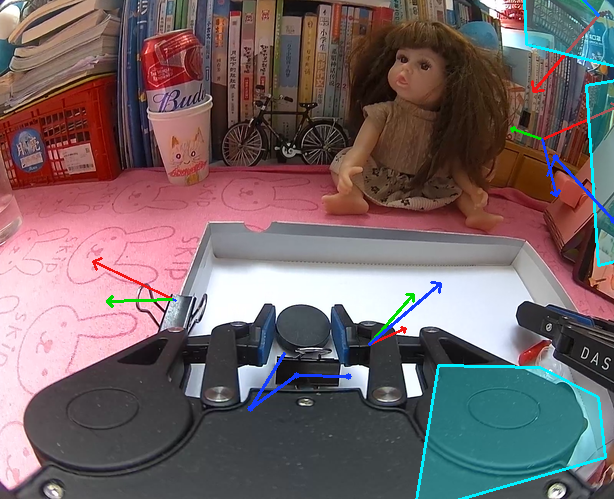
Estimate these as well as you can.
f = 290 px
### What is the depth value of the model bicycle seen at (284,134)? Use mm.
368

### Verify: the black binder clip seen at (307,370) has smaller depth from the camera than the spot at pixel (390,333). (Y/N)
N

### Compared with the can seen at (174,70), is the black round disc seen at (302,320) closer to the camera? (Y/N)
Y

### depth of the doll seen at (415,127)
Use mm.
281

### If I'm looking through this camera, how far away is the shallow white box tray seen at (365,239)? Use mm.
220

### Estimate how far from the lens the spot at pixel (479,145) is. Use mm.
255

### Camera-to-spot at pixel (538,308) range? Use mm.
153

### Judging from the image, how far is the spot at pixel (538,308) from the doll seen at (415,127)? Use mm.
222

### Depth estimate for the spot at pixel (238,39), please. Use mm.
296

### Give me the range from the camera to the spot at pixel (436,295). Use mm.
210

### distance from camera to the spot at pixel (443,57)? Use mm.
216

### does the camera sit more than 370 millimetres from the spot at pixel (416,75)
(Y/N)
N

